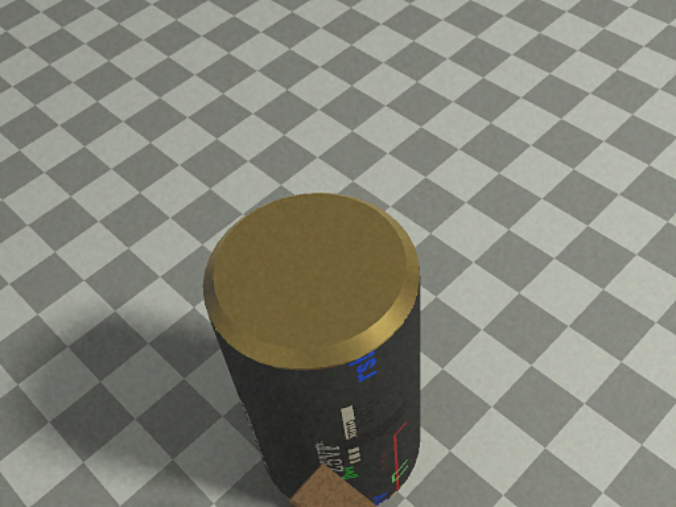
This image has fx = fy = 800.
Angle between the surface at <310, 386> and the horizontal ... 90 degrees
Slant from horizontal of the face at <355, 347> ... 46 degrees
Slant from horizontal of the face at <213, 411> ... 0 degrees
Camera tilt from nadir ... 38 degrees
